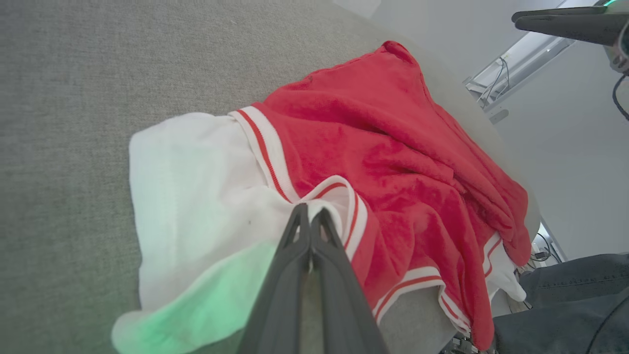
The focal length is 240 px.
Along the camera's viewing axis, the point at [304, 37] is 28 centimeters out.
Along the camera's viewing axis, the point at [570, 282] is 76 centimeters out.
Along the camera's viewing axis, the point at [220, 152] is 14 centimeters out.
Along the camera's viewing axis, the point at [231, 112] is 17 centimeters out.
Along the camera's viewing axis, the point at [199, 14] is 21 centimeters out.
Along the camera's viewing axis, the point at [348, 146] is 20 centimeters out.
From the viewpoint of this photo, the point at [154, 50] is 16 centimeters away.
Between the point at [231, 112] and the point at [220, 152], the distance is 4 centimeters.
